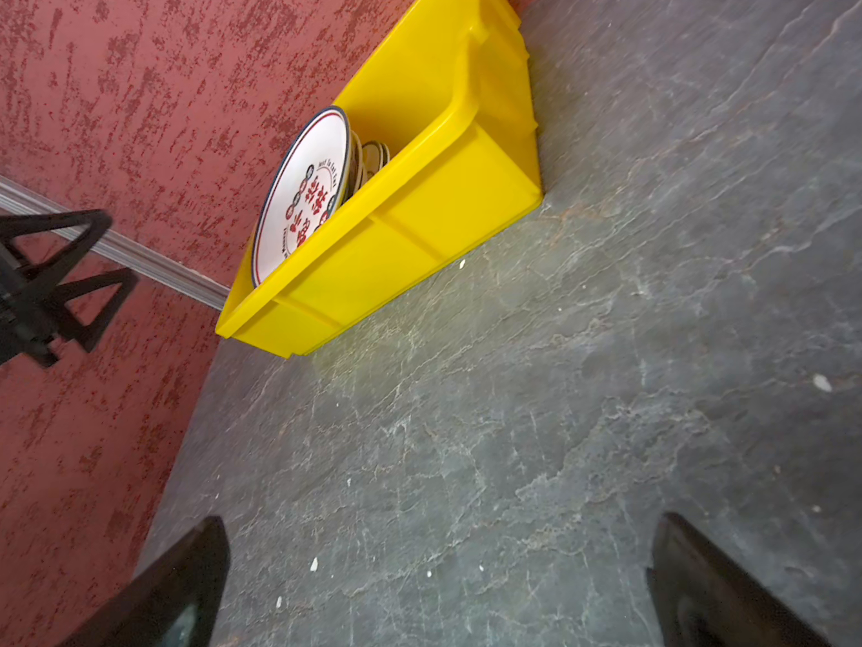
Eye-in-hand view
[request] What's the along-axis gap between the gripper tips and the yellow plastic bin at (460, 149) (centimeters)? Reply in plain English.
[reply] Looking down the gripper's axis, the fingertips are behind the yellow plastic bin at (460, 149) by 21.5 centimeters.
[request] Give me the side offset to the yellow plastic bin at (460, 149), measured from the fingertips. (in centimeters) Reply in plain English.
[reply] The left/right gap between the gripper fingers and the yellow plastic bin at (460, 149) measures 2.0 centimeters right.
